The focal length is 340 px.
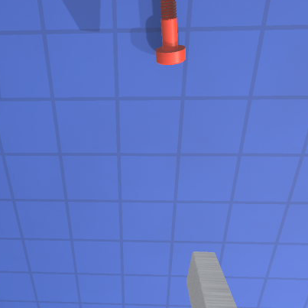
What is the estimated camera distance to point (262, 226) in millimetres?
250

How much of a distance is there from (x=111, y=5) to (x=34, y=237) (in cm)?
17.4

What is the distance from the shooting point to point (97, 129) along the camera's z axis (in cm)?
20.6

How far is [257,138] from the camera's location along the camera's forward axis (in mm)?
214

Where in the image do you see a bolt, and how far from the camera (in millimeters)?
(169, 22), 165 millimeters

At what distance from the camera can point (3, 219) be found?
0.240 metres

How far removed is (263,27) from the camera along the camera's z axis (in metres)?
0.180

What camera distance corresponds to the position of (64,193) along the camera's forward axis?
0.229 metres

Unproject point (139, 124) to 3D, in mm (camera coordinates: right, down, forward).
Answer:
(-9, -17, 205)

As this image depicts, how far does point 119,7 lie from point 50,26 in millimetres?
37

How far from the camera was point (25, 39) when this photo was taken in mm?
176

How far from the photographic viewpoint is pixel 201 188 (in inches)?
9.11

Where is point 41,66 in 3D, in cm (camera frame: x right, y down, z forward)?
(-6.3, -4.9, 18.4)
